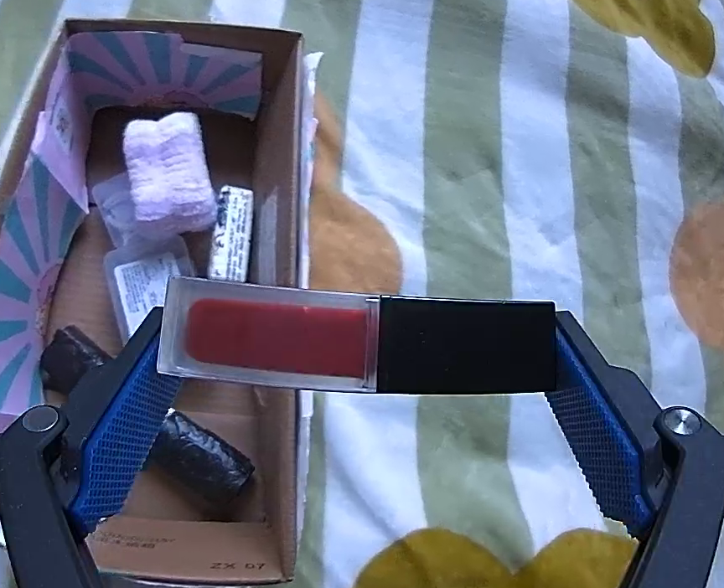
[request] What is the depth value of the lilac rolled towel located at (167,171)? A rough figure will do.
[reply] 295 mm
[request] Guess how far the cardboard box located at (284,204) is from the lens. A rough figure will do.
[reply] 279 mm
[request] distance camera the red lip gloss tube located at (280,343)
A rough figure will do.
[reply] 101 mm
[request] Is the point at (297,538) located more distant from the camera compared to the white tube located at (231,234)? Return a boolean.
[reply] false
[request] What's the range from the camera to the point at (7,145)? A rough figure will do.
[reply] 319 mm
